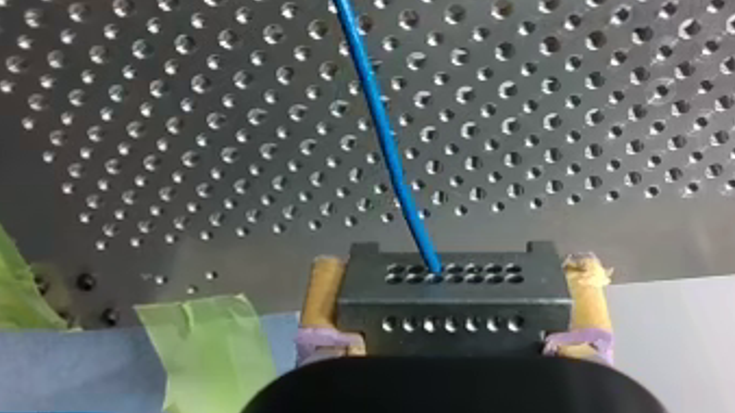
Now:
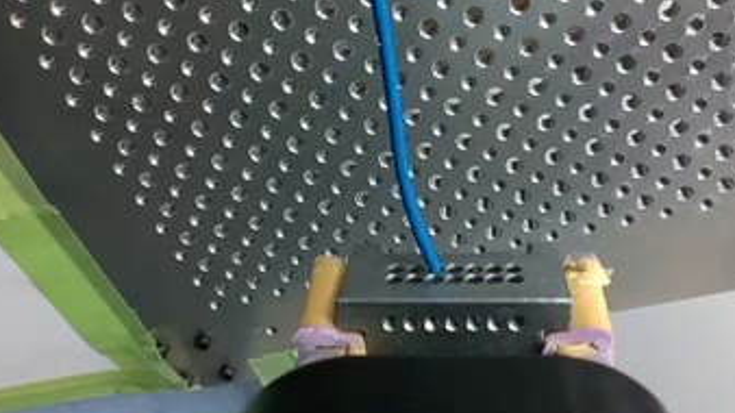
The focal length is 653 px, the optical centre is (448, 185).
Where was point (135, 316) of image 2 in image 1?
[13, 246]
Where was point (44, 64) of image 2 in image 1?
out of view
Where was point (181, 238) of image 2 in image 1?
[71, 165]
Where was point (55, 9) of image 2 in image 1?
out of view
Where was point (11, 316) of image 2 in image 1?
out of view
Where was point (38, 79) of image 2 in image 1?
out of view
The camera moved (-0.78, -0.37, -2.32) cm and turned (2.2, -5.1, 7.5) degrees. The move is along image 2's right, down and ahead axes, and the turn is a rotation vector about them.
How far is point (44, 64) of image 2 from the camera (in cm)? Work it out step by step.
In image 1: out of view, so can't triangulate
Depth by eye ~ 29.7 cm
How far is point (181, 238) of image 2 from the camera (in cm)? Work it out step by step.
In image 1: (71, 165)
Lens distortion: small
Corrected for the turn = (71, 165) rotated by (-2.2, 5.1, -7.5) degrees = (147, 234)
Disparity in x = 147 - 181 = -34 px
Pixels from centre = 147 - 448 = -301 px
Depth = (focal length * move right - pixels from centre * move ahead) / disparity = (653 * (-0.78) - (-301) * (-2.32)) / (-34) = (-509.34 - 698.32) / (-34) = -1207.66 / (-34) = 35.5 cm
